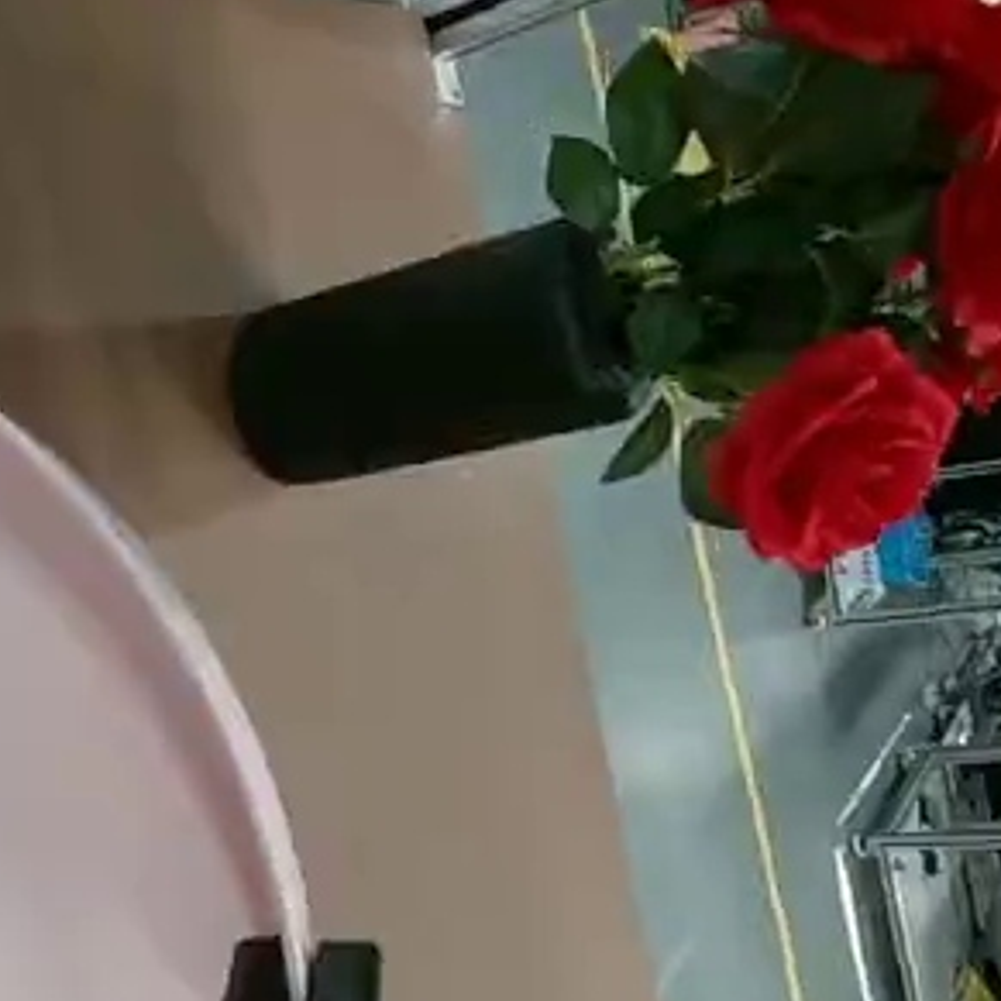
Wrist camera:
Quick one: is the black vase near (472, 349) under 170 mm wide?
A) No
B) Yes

B

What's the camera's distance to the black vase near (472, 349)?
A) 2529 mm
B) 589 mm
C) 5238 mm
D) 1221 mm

B

